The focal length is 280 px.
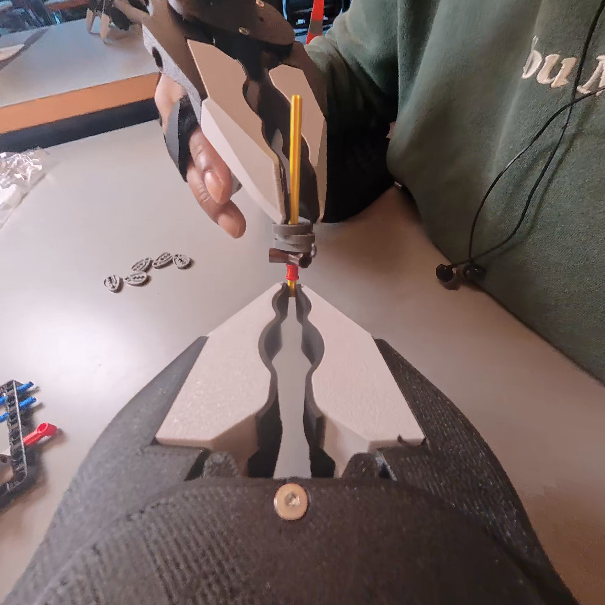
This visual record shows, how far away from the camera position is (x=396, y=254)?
26.6 centimetres

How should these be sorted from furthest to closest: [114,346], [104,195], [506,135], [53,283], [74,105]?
[74,105] > [104,195] > [53,283] > [114,346] > [506,135]

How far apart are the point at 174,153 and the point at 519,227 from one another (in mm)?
224

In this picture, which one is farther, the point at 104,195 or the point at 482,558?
the point at 104,195

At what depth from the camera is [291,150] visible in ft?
0.40

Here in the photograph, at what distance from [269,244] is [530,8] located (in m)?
0.23

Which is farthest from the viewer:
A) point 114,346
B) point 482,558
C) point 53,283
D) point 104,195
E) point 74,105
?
point 74,105

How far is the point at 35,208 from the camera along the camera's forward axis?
14.60 inches

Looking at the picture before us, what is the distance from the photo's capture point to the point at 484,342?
0.668ft

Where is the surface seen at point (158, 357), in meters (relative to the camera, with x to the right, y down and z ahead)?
(-0.116, 0.044, 0.215)

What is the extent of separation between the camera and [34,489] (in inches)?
6.37

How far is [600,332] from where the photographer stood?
168 mm

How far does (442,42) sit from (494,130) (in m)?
0.09

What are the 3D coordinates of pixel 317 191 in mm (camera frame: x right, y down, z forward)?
(7, -53, 136)

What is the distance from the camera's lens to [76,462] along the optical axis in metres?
0.17

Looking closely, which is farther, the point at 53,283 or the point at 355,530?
the point at 53,283

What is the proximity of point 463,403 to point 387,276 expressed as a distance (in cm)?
11.7

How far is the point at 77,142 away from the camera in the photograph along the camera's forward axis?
501 mm

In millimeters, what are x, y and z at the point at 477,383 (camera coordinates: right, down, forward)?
(115, 54, 186)

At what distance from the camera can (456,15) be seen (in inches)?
8.10

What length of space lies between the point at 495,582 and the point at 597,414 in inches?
7.75

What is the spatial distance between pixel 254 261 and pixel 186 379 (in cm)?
20.8

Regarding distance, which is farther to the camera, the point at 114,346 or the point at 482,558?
the point at 114,346
